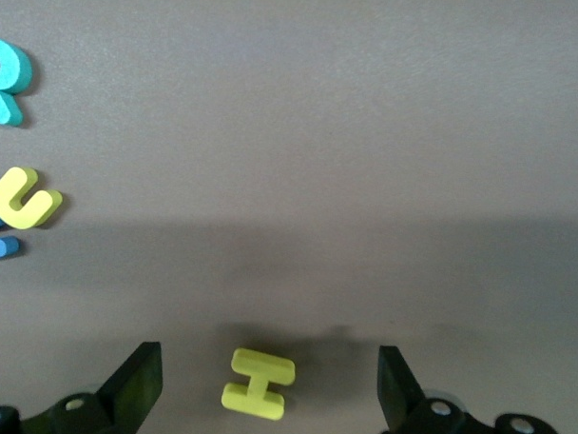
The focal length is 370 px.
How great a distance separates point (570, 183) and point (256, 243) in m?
0.15

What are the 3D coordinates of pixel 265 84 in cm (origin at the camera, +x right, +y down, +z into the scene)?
(-1.0, -5.8, 16.3)

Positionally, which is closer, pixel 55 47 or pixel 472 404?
pixel 55 47

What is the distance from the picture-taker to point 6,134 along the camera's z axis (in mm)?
166

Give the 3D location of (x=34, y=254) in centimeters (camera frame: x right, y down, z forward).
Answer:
(-12.0, 1.8, 17.4)

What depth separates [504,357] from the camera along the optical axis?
18.3cm

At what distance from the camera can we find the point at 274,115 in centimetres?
16.5

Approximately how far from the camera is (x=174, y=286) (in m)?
0.18

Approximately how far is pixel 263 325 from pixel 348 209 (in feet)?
0.23

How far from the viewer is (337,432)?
0.19 m

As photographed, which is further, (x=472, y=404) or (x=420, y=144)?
(x=472, y=404)

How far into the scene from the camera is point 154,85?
0.16 meters

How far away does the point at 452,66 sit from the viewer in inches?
6.35

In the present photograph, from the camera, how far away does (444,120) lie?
0.541 feet

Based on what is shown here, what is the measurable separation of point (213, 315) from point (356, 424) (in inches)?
3.71

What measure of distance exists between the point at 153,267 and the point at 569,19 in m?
0.22

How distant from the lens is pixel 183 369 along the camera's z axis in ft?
0.60

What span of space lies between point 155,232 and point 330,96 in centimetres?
10.1

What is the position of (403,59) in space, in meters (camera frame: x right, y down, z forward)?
(0.050, -0.069, 0.161)

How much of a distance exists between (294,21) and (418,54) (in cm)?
5.6
